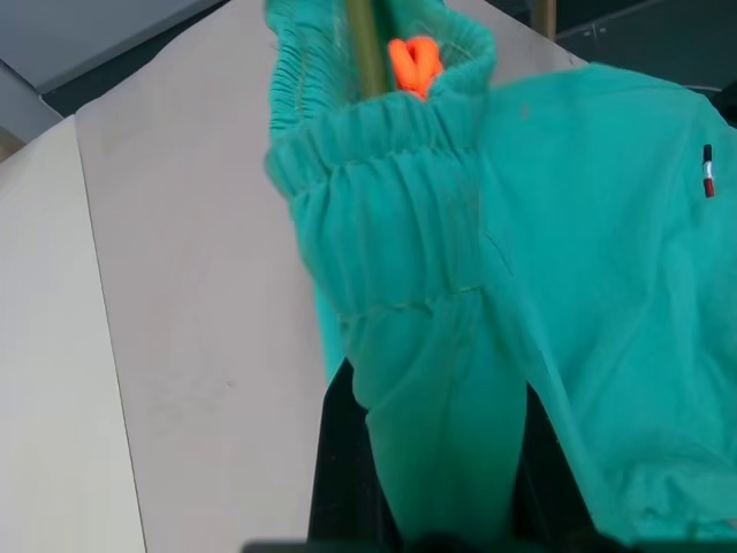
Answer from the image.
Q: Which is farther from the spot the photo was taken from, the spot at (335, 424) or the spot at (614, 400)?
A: The spot at (614, 400).
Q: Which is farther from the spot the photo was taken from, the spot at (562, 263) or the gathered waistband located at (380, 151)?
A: The spot at (562, 263).
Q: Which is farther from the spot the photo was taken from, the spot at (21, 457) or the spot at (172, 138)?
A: The spot at (172, 138).
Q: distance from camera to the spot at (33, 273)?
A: 0.414 m.
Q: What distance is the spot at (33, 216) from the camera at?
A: 0.457 m.
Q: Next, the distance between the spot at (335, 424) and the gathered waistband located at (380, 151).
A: 0.039 m.
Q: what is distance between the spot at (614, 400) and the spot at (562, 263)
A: 0.065 m.
